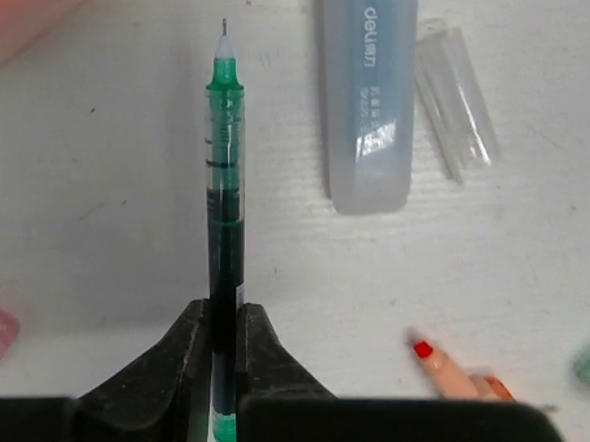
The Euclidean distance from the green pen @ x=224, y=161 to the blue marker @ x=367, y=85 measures 4.3 cm.
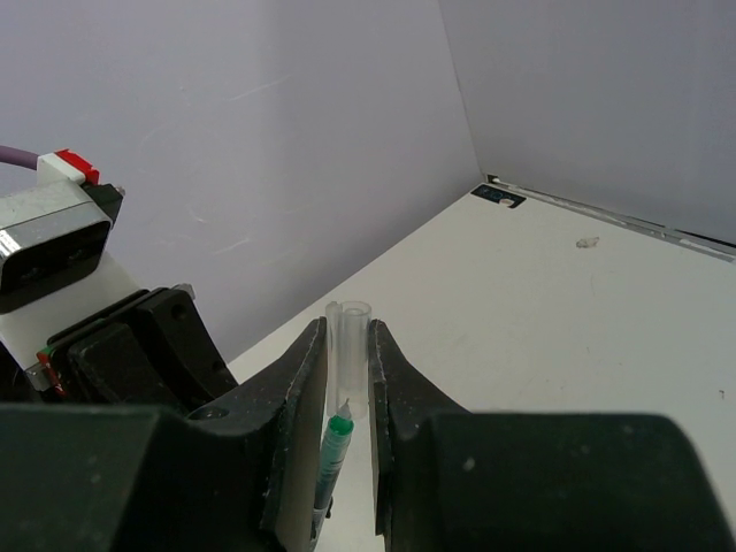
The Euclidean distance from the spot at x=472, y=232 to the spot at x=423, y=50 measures 30.7 cm.
